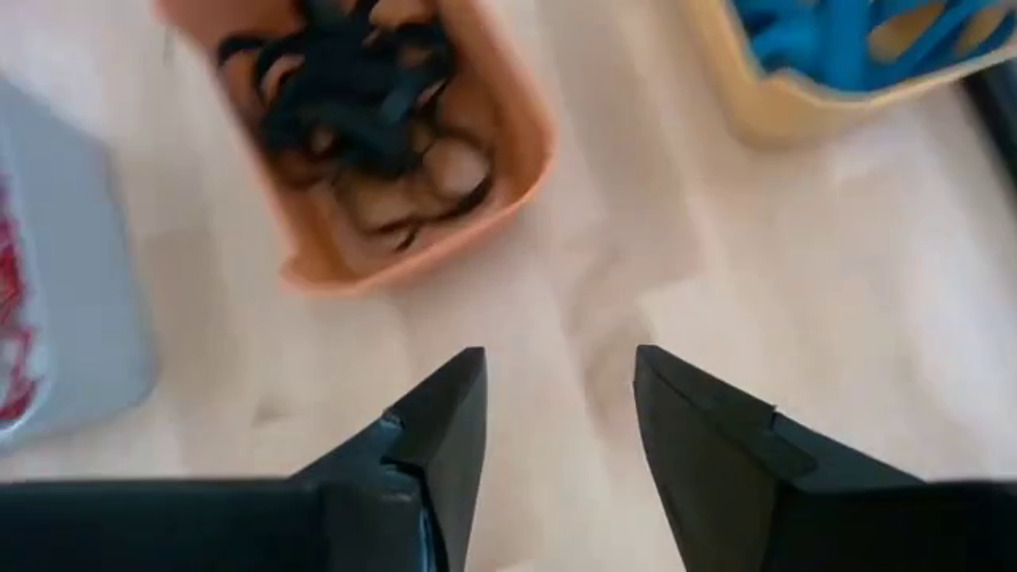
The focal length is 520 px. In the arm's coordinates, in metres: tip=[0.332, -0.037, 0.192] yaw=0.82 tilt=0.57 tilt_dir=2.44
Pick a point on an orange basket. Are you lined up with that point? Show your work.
Orange basket: pixel (340, 267)
Going straight down, the gripper lands at: (535, 389)
Gap right in the picture ≈ -0.114 m
Gap up in the picture ≈ 0.070 m
Picture right, in the arm's axes = (cos(yaw), sin(yaw)) = (cos(0.82), sin(0.82)) = (0.682, 0.731)
Picture up, in the arm's axes = (-sin(yaw), cos(yaw)) = (-0.731, 0.682)
Move = gap right · picture right + gap up · picture up = -0.114 · (0.682, 0.731) + 0.070 · (-0.731, 0.682) = (-0.129, -0.036) m
Target = tip + move = (0.332, -0.037) + (-0.129, -0.036) = (0.203, -0.073) m
Distance to move = √((-0.129)² + (-0.036)²) = 0.134 m
Lined up (within 0.02 m)? 0.134 ≥ 0.02, so no
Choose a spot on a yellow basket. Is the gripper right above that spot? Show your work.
Yellow basket: pixel (782, 110)
Going straight down, the gripper lands at: (535, 389)
Gap right in the picture ≈ 0.131 m
Gap up in the picture ≈ 0.145 m
Picture right, in the arm's axes = (cos(yaw), sin(yaw)) = (cos(0.82), sin(0.82)) = (0.682, 0.731)
Picture up, in the arm's axes = (-sin(yaw), cos(yaw)) = (-0.731, 0.682)
Move = gap right · picture right + gap up · picture up = 0.131 · (0.682, 0.731) + 0.145 · (-0.731, 0.682) = (-0.017, 0.195) m
Target = tip + move = (0.332, -0.037) + (-0.017, 0.195) = (0.315, 0.158) m
Distance to move = √((-0.017)² + 0.195²) = 0.196 m
Lined up (within 0.02 m)? 0.196 ≥ 0.02, so no
